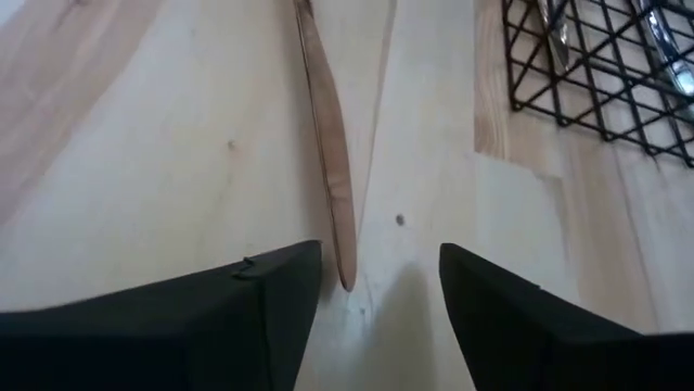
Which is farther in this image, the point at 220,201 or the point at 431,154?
the point at 431,154

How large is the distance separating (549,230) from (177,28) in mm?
163

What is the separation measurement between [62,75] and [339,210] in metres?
0.10

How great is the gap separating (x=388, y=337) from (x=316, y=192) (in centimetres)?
5.1

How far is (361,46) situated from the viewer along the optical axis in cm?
15.3

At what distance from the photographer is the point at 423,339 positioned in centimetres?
10.8

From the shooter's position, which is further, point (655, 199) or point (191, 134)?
point (655, 199)

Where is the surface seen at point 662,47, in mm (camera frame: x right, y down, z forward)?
(195, -93, 217)

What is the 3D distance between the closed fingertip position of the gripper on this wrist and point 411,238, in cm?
1.7

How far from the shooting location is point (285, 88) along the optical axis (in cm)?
13.4

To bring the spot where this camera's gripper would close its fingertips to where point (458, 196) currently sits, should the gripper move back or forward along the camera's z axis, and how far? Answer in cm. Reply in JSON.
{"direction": "forward", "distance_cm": 2.5}

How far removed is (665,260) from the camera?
14.8 cm

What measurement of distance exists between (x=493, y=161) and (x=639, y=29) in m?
0.17

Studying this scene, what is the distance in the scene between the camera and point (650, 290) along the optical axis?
0.455 ft

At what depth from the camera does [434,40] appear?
0.549 ft

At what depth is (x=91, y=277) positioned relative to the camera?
92 mm

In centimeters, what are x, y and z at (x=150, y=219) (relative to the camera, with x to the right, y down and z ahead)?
(-5.8, 0.6, 10.2)

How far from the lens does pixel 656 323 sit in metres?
0.13

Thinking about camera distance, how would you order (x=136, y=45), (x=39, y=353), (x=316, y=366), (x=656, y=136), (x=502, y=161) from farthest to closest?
(x=656, y=136)
(x=502, y=161)
(x=136, y=45)
(x=316, y=366)
(x=39, y=353)

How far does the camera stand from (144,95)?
0.12 m

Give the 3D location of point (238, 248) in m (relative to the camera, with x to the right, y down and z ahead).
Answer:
(-0.033, 0.015, 0.105)

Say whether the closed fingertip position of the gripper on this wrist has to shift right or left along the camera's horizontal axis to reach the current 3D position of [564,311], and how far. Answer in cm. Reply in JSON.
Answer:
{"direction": "right", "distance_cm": 3.0}

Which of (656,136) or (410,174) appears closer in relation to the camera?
(410,174)

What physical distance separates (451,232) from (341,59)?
84 mm

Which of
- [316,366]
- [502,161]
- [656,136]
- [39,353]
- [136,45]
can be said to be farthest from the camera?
[656,136]

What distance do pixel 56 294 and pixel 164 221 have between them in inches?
1.20

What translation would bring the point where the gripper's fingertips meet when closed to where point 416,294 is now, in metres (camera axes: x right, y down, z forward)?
(0.012, 0.013, 0.004)
